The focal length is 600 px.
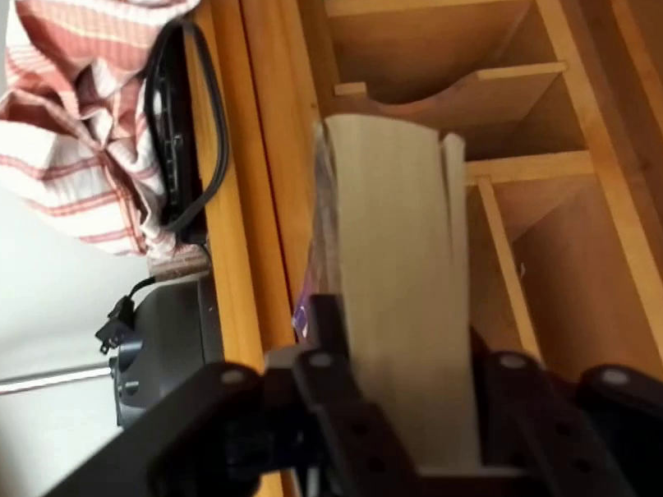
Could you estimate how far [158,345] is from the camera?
1.354ft

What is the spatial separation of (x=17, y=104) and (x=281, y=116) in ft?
0.59

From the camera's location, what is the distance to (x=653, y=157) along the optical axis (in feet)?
1.94

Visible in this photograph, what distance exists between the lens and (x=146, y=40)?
346 mm

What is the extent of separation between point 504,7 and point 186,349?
1.113 ft

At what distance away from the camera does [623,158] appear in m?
0.60

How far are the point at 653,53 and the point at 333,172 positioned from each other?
0.56 meters

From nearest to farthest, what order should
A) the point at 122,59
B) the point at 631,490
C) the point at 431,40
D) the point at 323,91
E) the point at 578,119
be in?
1. the point at 631,490
2. the point at 122,59
3. the point at 323,91
4. the point at 578,119
5. the point at 431,40

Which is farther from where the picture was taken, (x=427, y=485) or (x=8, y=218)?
(x=8, y=218)

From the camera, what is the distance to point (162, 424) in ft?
0.33

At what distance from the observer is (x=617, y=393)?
0.396ft

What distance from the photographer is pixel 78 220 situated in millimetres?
396

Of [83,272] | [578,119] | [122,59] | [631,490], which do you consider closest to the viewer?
[631,490]

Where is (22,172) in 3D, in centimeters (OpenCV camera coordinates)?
(-20.0, -4.9, 37.5)

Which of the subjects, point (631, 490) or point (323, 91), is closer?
point (631, 490)

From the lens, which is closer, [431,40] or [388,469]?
[388,469]

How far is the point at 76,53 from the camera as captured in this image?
366 millimetres

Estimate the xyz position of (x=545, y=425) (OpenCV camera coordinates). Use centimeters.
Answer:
(3.4, 2.9, 10.1)

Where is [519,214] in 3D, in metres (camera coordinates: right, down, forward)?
(0.135, -0.024, 0.457)

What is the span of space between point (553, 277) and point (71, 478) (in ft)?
1.53

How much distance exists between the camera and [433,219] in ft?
0.51

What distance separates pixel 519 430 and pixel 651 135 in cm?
56.9

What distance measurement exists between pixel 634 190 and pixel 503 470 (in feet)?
1.82
